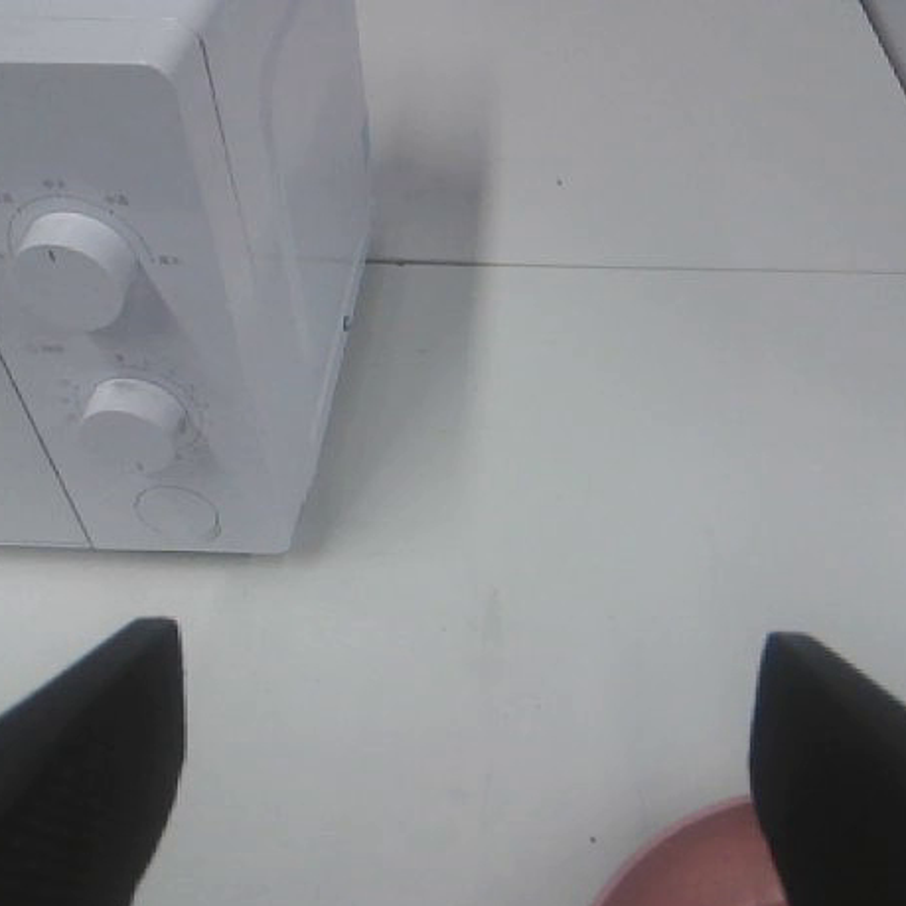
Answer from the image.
**Suppose a half-photo thumbnail must exclude the round button at (75, 267). Which half, right or left, should it show?**
right

**Suppose a camera move to centre the round button at (75, 267) is too large. Which side of centre will the round button at (75, 267) end up on, left or right?**
right

**Would the microwave at (107, 196) appear on the right or left if this photo were shown mirrored?**
right

